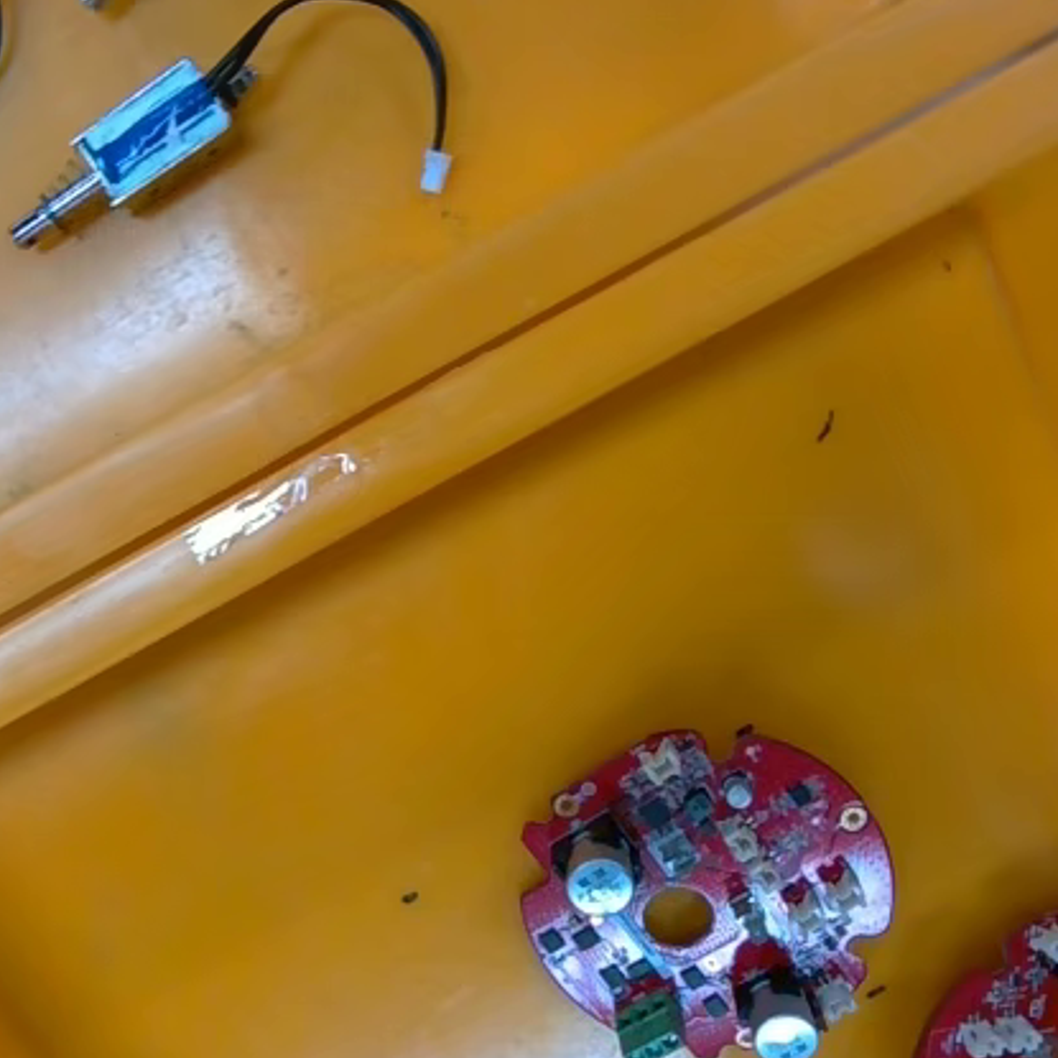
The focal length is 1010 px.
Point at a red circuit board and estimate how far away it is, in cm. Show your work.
Position in the image: (796, 842)
Opposite edges: (549, 969), (865, 803)
Apparent span = √((865 - 549)² + (969 - 803)²) = 357 px
Physical span ≈ 9.0 cm
Distance = focal length × physical span / apparent span = 1010 × 9.0 / 357 = 25.5 cm
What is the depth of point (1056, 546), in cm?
24.4
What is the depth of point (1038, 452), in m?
0.239
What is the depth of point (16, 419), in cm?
22.4
